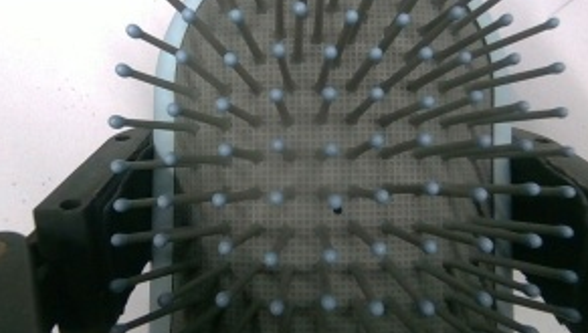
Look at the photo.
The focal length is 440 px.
The nearer to the camera, of the spot at column 245, row 65 and the spot at column 542, row 43, is the spot at column 245, row 65.
The range from the camera to the spot at column 570, row 225 is 73 millimetres.
Of the spot at column 5, row 15 and the spot at column 271, row 243, the one nearer the lens is the spot at column 271, row 243.
Seen from the camera, the spot at column 231, row 227 lies at a depth of 80 millimetres.
The distance between the lens and the spot at column 27, row 168 is 132 millimetres.
Measured point to point, the spot at column 231, row 227 and the spot at column 271, row 243 are 8 millimetres apart.
